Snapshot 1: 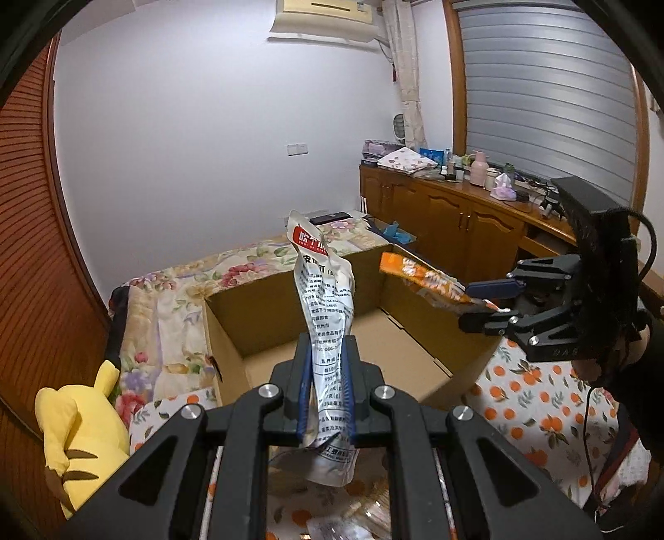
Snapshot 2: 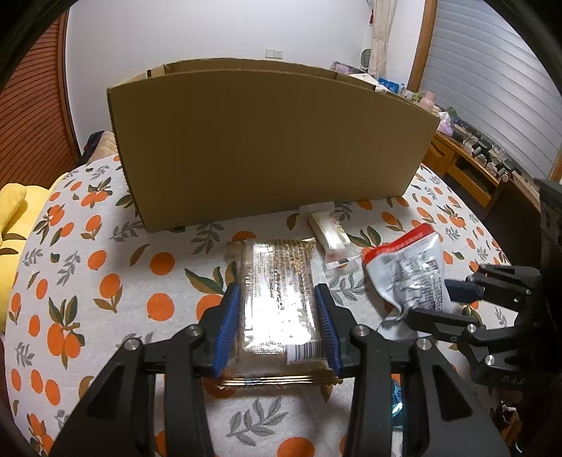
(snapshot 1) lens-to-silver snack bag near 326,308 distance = 13 centimeters
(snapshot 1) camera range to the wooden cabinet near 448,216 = 148 centimeters
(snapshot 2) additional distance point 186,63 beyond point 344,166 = 4 centimeters
